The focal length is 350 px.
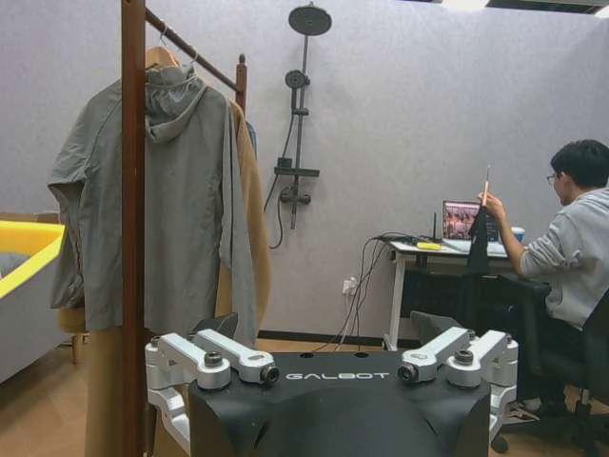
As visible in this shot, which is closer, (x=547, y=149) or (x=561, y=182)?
(x=561, y=182)

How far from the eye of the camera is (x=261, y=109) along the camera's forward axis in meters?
2.155

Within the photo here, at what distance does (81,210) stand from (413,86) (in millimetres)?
1970

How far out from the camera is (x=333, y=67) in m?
2.115

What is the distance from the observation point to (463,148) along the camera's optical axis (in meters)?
2.161

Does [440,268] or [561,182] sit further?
[440,268]

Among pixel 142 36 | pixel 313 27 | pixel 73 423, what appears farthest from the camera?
pixel 313 27

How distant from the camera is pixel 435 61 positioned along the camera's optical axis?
2.101m

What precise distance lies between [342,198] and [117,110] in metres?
1.553

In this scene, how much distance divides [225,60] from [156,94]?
145.1cm

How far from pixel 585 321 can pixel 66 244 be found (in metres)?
1.655

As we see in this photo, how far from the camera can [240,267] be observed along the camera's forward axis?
0.879 m

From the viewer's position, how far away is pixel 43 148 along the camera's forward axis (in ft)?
7.215

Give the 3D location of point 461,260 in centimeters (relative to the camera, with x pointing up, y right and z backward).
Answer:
(-18.5, 87.4, -184.2)

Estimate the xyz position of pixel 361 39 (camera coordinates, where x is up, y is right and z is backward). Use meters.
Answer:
(1.139, 0.386, -2.091)

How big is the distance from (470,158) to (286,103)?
1208 mm

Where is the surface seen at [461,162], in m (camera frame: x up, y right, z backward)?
(0.402, 1.032, -2.171)

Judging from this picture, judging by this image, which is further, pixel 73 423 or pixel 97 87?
pixel 97 87

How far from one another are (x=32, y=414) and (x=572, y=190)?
2.419 meters

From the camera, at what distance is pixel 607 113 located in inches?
81.71

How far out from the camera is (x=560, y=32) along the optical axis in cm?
206.6

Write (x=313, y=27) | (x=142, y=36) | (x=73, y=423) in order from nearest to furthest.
1. (x=142, y=36)
2. (x=73, y=423)
3. (x=313, y=27)

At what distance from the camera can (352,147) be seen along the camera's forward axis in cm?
217.1
